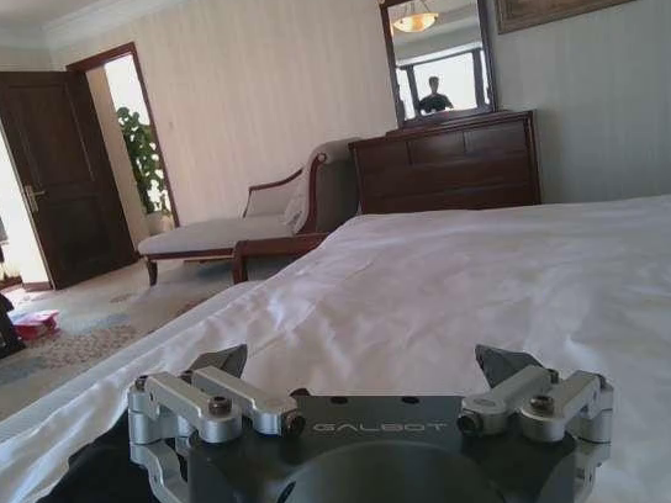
From the camera's point of view, which is nearer: the dark fabric located at x=85, y=492 or the spot at x=237, y=77? Answer: the dark fabric located at x=85, y=492
How far away does the spot at x=98, y=493 sit from the point where this was shot, in meters? Answer: 0.41 metres
Which one is deeper in the image, the spot at x=191, y=268 or the spot at x=492, y=118? Answer: the spot at x=191, y=268
